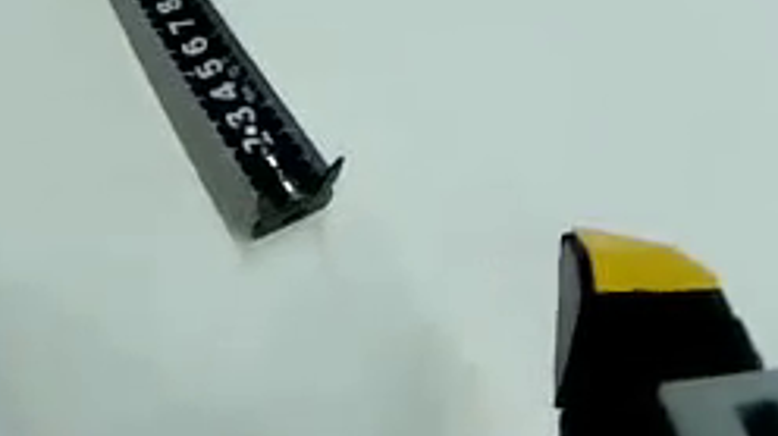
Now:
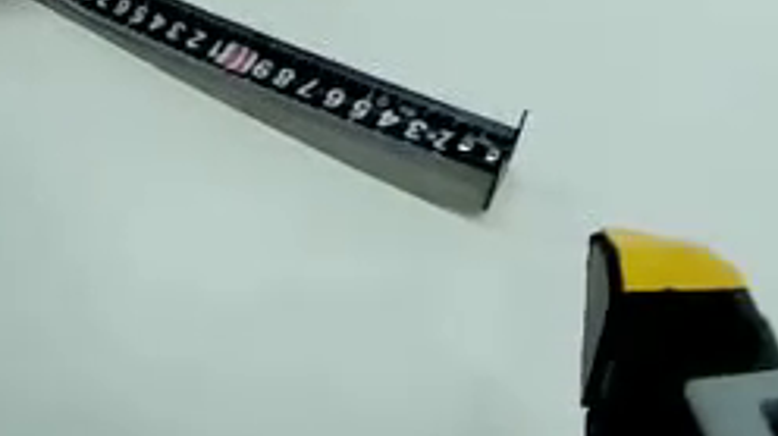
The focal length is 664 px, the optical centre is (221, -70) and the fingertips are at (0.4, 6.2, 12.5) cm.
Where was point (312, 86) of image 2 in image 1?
[185, 24]
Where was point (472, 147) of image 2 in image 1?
[277, 165]
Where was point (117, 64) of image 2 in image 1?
out of view
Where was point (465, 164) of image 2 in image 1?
[251, 181]
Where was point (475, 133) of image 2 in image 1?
[290, 152]
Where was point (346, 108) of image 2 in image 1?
[196, 61]
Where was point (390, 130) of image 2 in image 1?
[215, 105]
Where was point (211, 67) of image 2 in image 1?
out of view
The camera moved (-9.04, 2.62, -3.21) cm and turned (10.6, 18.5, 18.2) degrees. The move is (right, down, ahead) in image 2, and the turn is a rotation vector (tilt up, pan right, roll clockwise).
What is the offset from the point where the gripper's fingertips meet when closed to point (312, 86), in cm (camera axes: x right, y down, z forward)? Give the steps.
Match in image 1: (185, 24)
Lens distortion: small
With the camera's turn undone = (185, 24) rotated by (-10.6, -18.5, -18.2) degrees = (11, 208)
Shift in x = 11 - 312 = -301 px
Pixels from centre = 11 - 221 = -210 px
Depth = (focal length · move right - pixels from centre · move ahead) / shift = (664 · (-9.04) - (-210) · (-3.21)) / (-301) = (-6002.56 - 674.1) / (-301) = -6676.66 / (-301) = 22.2 cm
Right of the camera = (x - centre x) · depth / focal length = (312 - 221) · 22.2 / 664 = 3.0 cm
Down from the camera = (y - centre y) · depth / focal length = (86 - (-70)) · 22.2 / 664 = 5.2 cm
From the fingertips = (right, down, depth) - fingertips = (3.0, 5.2, 22.2) - (0.4, 6.2, 12.5) = (2.6, -1.0, 9.7) cm
Between the fingers? no
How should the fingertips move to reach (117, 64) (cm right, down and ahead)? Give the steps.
Match in image 1: out of view, so can't triangulate
Depth ≈ 25.3 cm
Right of the camera = (x - centre x) · depth / focal length = (117 - 221) · 25.3 / 664 = -4.0 cm
Down from the camera = (y - centre y) · depth / focal length = (64 - (-70)) · 25.3 / 664 = 5.1 cm
From the fingertips = (right, down, depth) - fingertips = (-4.0, 5.1, 25.3) - (0.4, 6.2, 12.5) = (-4.4, -1.1, 12.8) cm
Between the fingers? no
